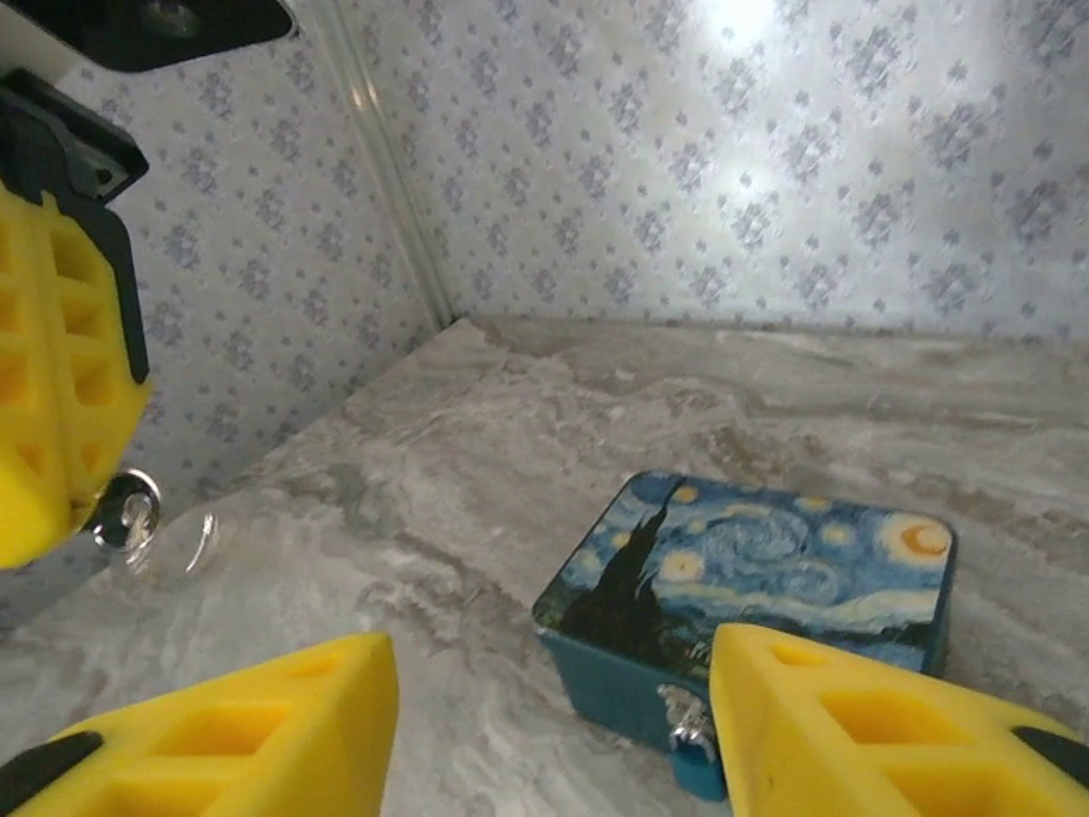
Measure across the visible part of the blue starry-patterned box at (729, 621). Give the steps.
Actual size ≈ 17.8 cm
Edges: (544, 591), (941, 656)
Size in pixels = √((941 - 544)² + (656 - 591)²) = 402 px
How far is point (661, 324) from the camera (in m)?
0.781
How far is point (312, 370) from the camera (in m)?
0.864
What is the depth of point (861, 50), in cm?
52.7
